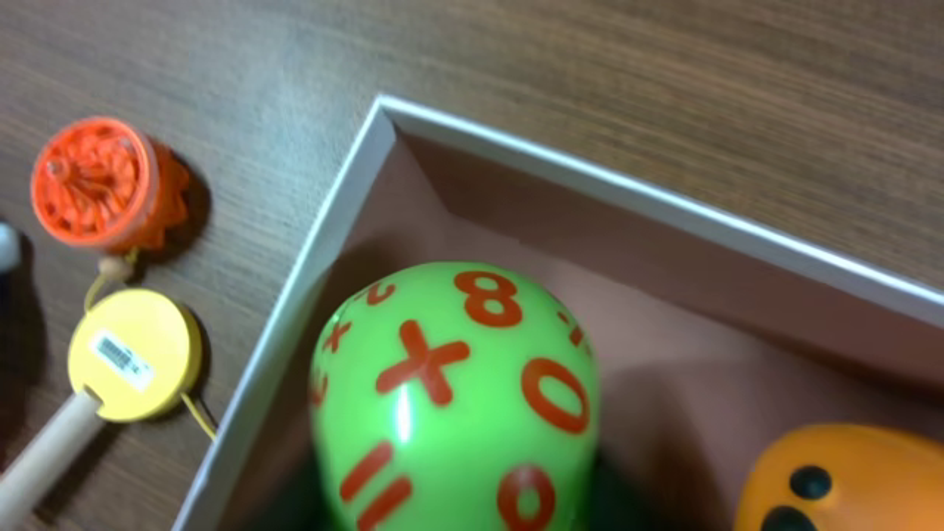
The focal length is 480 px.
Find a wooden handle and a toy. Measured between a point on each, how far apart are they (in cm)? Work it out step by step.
Wooden handle: at (53, 449), depth: about 17.7 cm
Toy: at (457, 385), depth: about 6.5 cm
Offset in the image plane: about 16.2 cm
Depth offset = 17.7 - 6.5 = 11.2 cm
Distance = sqrt(offset in the image plane^2 + depth offset^2) = sqrt(16.2^2 + 11.2^2) = 19.7 cm
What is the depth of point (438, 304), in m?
0.075
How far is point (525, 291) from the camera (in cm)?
8.4
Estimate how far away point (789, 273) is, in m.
0.092
